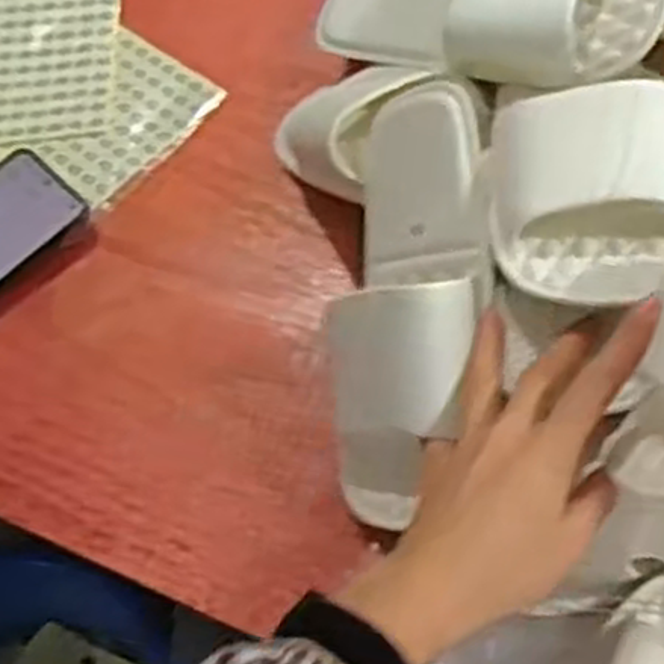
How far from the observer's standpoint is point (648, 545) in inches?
19.31

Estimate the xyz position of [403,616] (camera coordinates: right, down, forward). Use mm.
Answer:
(28, 111, 415)

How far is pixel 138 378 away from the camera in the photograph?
0.63 metres

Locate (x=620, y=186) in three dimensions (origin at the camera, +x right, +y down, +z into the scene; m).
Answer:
(0.138, -0.069, 0.513)

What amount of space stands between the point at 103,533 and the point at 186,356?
0.12m

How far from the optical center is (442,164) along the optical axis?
1.871 ft

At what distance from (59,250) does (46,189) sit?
4.2 centimetres

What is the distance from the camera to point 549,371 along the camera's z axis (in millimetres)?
499

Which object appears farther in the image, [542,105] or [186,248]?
[186,248]

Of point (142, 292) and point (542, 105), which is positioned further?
point (142, 292)

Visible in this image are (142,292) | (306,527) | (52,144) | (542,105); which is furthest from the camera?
(52,144)

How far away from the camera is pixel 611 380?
0.47m

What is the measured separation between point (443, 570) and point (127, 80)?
1.521 feet

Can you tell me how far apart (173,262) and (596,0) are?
29.2 cm

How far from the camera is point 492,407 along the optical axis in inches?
19.73

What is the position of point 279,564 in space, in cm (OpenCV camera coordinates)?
(-2.8, 12.4, 57.4)

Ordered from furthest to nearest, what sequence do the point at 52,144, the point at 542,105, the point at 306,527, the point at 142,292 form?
the point at 52,144 > the point at 142,292 > the point at 306,527 > the point at 542,105

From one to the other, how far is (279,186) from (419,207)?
147 mm

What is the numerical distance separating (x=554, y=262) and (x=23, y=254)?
1.100ft

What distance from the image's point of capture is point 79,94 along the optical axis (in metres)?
0.76

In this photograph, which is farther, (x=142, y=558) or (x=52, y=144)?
(x=52, y=144)

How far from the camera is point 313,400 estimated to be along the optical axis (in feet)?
2.04

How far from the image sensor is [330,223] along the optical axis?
700 millimetres
